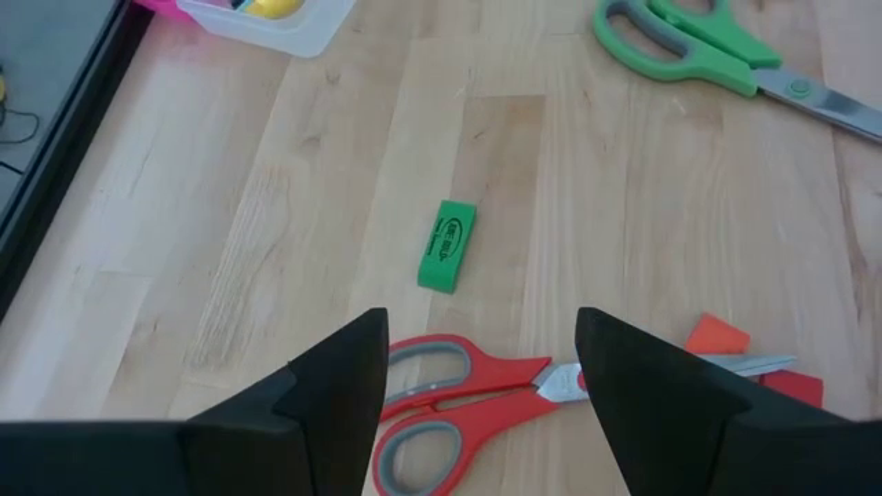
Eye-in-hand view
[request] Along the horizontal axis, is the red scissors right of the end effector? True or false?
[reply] True.
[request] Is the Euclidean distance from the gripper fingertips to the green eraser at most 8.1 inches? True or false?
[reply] True.
